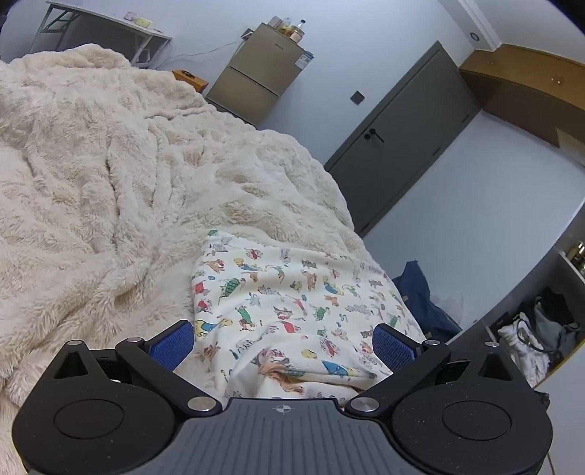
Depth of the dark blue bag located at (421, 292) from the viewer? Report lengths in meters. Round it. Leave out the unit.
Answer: 1.4
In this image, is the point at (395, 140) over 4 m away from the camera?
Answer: No
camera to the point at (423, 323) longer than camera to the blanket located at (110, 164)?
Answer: Yes
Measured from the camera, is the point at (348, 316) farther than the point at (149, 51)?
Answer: No
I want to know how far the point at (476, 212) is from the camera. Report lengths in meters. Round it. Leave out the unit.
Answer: 1.8
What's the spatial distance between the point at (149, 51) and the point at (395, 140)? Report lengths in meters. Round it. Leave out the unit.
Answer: 2.1
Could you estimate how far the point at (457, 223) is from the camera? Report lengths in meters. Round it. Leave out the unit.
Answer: 1.9
